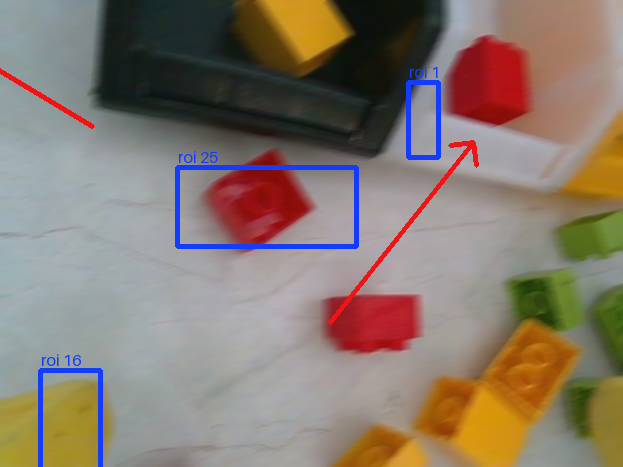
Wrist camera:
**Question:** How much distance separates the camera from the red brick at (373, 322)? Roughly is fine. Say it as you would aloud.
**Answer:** Twenty-one centimetres.

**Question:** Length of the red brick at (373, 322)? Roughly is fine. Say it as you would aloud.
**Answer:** Four centimetres.

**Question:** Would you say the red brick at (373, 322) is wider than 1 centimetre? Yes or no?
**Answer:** Yes.

